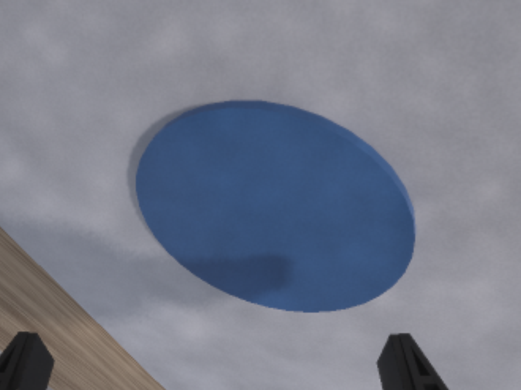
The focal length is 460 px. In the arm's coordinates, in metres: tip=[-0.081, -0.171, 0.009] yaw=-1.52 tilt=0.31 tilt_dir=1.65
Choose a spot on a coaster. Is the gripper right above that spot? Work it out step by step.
Coaster: pixel (277, 206)
Where the gripper would land: (255, 234)
Offset right in the image ≈ 0.007 m
Offset up in the image ≈ 0.016 m
Image right, in the arm's axes = (cos(yaw), sin(yaw)) = (cos(-1.52), sin(-1.52)) = (0.051, -0.999)
Image up, in the arm's axes = (-sin(yaw), cos(yaw)) = (0.999, 0.051)
Move = offset right · image right + offset up · image up = 0.007 · (0.051, -0.999) + 0.016 · (0.999, 0.051) = (0.016, -0.006) m
Target = tip + move = (-0.081, -0.171) + (0.016, -0.006) = (-0.065, -0.177) m
Length of the move = √(0.016² + (-0.006)²) = 0.017 m
Lined up (within 0.02 m)? 0.017 < 0.02, so yes
